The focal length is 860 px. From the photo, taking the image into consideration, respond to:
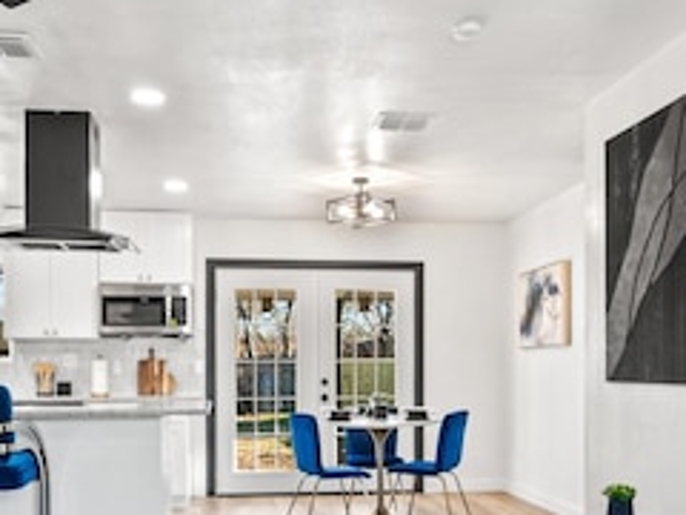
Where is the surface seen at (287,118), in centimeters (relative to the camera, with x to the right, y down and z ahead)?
(-30, -73, 486)

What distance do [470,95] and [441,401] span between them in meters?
3.98

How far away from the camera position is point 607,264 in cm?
421

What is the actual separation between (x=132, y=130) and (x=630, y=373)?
3046mm

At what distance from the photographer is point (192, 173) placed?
6089 mm

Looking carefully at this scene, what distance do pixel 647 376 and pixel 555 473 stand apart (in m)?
3.27

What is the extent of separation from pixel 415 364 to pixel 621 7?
15.9 ft

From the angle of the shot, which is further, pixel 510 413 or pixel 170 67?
pixel 510 413

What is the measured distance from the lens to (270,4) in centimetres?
341

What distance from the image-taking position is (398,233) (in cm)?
798

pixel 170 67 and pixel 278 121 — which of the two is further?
pixel 278 121

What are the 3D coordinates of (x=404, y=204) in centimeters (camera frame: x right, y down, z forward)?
(50, -40, 720)

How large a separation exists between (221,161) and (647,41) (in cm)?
290

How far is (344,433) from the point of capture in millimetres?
7221

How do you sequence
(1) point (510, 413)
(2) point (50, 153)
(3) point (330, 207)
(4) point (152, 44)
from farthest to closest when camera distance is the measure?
(1) point (510, 413)
(3) point (330, 207)
(2) point (50, 153)
(4) point (152, 44)

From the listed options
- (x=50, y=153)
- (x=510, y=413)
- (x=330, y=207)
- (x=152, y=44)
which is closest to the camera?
(x=152, y=44)

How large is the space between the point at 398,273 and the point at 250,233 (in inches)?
54.7

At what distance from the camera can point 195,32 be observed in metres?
3.69

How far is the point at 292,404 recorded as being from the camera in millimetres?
7670

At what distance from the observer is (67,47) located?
3.85 metres

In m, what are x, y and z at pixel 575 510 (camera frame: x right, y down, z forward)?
(1.76, 1.92, 6.34)

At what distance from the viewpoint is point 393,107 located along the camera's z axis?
4650 mm
